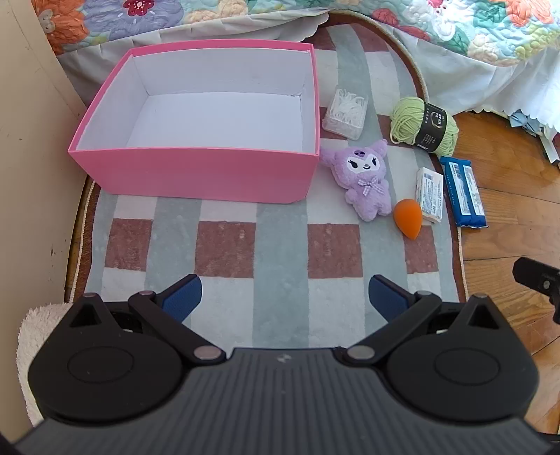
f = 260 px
Please report the distance between the lens and the rug seen at (280, 245). Give it in mm.
=> 315
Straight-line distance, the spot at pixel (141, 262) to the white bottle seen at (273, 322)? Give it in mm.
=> Not in view
Find a purple plush. Give the pixel, then the depth in mm.
=> (364, 178), 318 mm
Depth order question: does the spot at pixel (126, 318) come after the spot at pixel (406, 237) going away from the camera?
=> No
